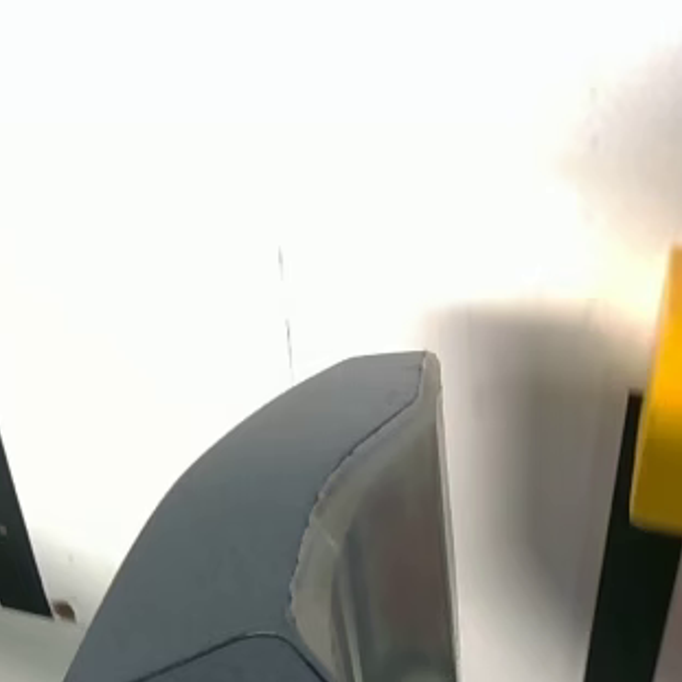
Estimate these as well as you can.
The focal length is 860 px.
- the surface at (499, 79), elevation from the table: 0.000 meters.
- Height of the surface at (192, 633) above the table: 0.122 meters.
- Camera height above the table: 0.172 meters.
